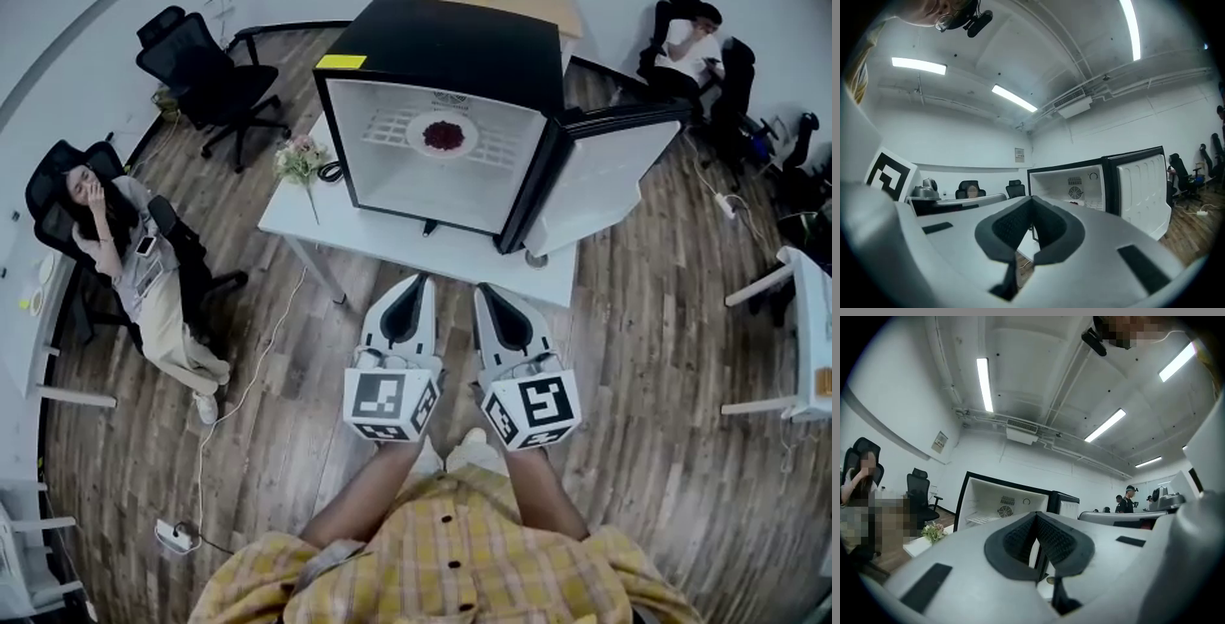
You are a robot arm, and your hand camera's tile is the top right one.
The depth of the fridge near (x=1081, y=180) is 48.6 cm.
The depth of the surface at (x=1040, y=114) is 293.9 cm.
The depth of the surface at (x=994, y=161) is 256.0 cm.
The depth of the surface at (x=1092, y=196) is 42.1 cm.
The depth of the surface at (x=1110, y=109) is 188.3 cm.
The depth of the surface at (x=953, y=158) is 177.2 cm.
